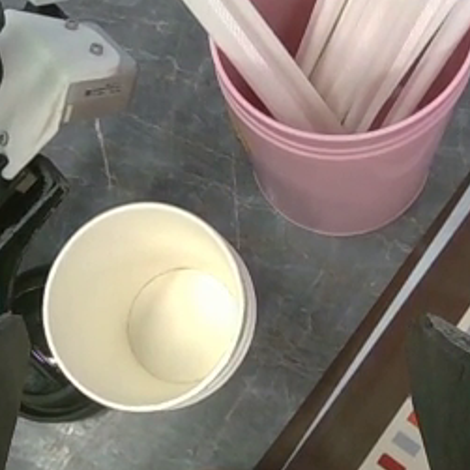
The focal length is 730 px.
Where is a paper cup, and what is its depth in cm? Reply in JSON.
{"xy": [150, 306], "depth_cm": 39.5}
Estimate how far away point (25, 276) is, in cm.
41.9
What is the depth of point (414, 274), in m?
0.41
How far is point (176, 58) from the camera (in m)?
0.47
